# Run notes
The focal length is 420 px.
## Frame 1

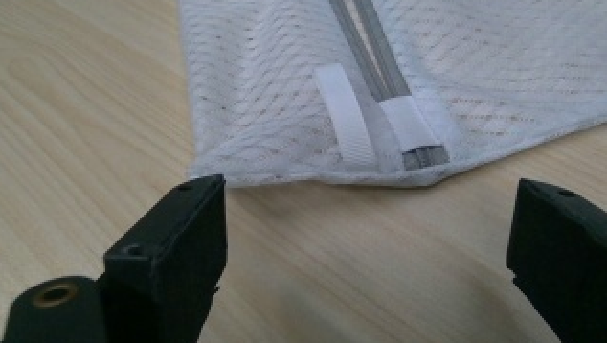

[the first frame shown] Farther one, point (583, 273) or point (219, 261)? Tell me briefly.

Looks like point (219, 261).

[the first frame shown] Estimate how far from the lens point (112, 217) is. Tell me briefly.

13.8 cm or so.

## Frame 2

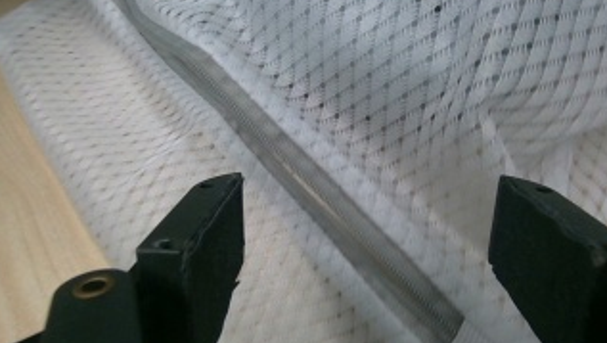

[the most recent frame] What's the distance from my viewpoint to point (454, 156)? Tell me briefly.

About 14.1 cm from the camera.

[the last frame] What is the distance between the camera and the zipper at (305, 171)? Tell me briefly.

Roughly 15.7 cm from the viewpoint.

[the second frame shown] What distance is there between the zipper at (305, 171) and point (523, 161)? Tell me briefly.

It's about 7.7 cm.

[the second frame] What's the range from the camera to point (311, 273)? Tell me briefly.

It's 13.9 cm away.

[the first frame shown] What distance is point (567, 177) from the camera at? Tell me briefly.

It's about 12.2 cm away.

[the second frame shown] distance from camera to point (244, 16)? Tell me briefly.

19.3 cm from the camera.

